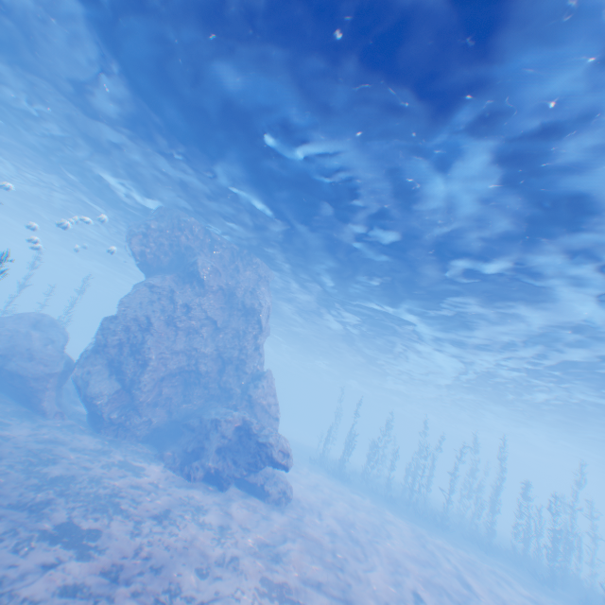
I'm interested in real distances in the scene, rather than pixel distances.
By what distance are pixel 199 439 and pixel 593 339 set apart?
788 inches

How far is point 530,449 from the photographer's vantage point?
183 feet

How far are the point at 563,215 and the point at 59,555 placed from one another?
15.8 m

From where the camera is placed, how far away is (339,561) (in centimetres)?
1130

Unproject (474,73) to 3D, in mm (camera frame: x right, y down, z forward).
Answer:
(3910, -5225, 6895)

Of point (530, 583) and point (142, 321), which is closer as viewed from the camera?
point (142, 321)

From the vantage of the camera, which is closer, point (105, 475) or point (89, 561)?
point (89, 561)

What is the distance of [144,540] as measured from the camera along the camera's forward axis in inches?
314

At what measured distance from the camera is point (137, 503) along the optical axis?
9.62 m

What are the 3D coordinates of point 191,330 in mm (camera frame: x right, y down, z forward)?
(-6495, 1631, 17688)

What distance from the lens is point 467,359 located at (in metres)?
24.4

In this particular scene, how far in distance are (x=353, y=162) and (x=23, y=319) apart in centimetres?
2042

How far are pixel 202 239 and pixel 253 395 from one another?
10550 mm

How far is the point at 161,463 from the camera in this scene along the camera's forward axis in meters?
13.7

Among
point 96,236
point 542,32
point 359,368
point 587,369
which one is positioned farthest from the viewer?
point 359,368

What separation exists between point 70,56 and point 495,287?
63.8ft

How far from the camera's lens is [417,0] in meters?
6.14

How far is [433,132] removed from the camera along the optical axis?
8.50 m

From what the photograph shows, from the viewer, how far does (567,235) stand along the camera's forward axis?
9.97 metres

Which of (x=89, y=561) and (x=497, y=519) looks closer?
(x=89, y=561)

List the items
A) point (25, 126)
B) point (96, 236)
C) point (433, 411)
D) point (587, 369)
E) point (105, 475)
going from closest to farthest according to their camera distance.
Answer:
point (105, 475), point (25, 126), point (587, 369), point (96, 236), point (433, 411)

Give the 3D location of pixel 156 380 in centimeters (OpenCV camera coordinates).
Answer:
(-764, 408, 1582)

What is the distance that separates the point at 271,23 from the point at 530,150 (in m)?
7.40
